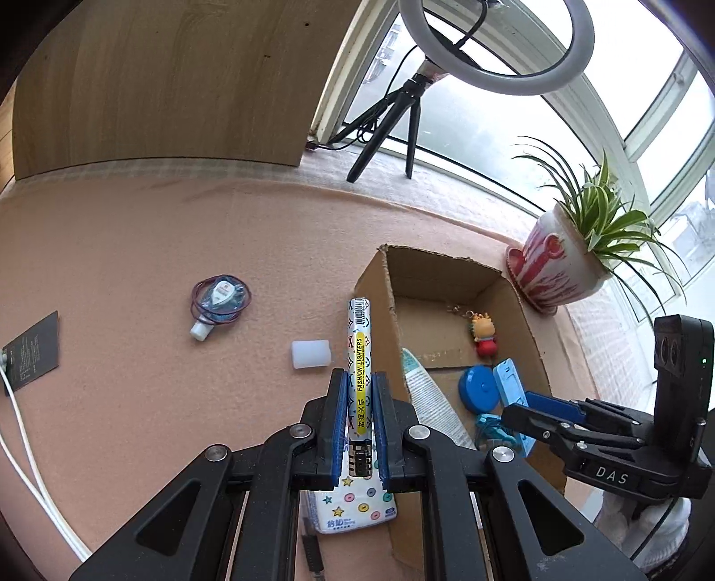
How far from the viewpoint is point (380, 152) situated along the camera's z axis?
0.484 meters

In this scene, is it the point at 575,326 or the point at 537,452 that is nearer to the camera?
the point at 537,452

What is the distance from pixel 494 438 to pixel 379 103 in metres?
0.459

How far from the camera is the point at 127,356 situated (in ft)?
0.495

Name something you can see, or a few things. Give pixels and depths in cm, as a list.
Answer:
- box (373, 273): 22.3 cm
- lighter (360, 358): 11.6 cm

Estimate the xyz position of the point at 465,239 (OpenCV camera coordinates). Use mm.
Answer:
(174, -105, 414)

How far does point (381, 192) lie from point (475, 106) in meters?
0.335

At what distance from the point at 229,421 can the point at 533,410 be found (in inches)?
8.21

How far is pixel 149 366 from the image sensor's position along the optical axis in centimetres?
15.7

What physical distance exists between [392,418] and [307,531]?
0.138 meters

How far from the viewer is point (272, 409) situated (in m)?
0.182

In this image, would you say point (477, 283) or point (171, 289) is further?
point (477, 283)

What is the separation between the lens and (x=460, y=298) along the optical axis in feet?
0.996

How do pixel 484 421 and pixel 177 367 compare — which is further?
pixel 484 421

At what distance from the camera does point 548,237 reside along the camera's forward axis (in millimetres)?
331

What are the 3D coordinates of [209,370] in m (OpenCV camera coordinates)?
(-0.110, 0.049, 0.177)

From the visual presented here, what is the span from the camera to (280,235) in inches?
10.59

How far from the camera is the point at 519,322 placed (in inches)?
10.26
